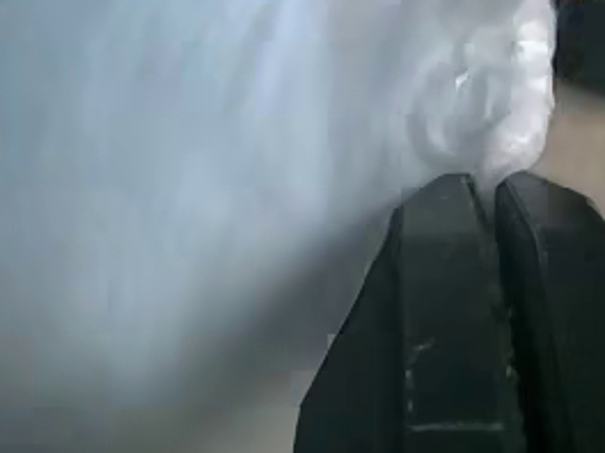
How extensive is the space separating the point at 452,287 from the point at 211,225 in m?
0.027

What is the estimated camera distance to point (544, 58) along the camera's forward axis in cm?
10.3

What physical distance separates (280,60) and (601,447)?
49 millimetres

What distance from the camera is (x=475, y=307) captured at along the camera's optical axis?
0.226 ft

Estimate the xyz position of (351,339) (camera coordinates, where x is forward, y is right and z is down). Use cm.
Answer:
(7.0, 0.4, 0.9)

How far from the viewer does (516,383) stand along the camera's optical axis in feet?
0.219

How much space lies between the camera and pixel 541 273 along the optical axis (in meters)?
0.071

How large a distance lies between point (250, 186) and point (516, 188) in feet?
0.084

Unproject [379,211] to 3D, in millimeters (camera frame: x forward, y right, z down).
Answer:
(92, 8, -2)

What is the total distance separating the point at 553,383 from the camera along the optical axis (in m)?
0.064

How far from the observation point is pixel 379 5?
9.5 centimetres

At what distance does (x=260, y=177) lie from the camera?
0.089 m

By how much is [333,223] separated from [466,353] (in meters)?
0.029

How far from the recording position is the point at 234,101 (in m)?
0.087

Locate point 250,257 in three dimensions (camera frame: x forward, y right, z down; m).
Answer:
(0.090, -0.005, 0.003)

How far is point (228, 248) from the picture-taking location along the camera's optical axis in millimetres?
88
